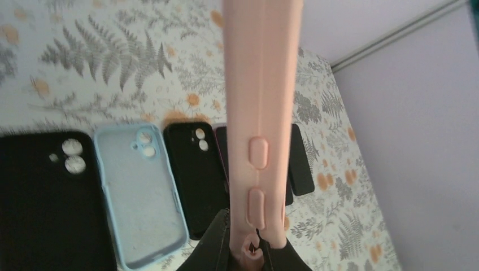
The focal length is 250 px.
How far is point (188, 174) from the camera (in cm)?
31.7
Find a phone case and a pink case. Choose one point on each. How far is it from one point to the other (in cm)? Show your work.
Phone case: pixel (148, 223), depth ≈ 26.6 cm
Pink case: pixel (261, 21), depth ≈ 4.2 cm
Difference in the image plane ≈ 15.6 cm
Depth difference = 26.6 − 4.2 = 22.4 cm
Straight-line distance = √(difference in the image plane² + depth difference²) = √(15.6² + 22.4²) = 27.3 cm
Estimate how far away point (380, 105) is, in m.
0.781
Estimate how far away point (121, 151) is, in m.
0.271
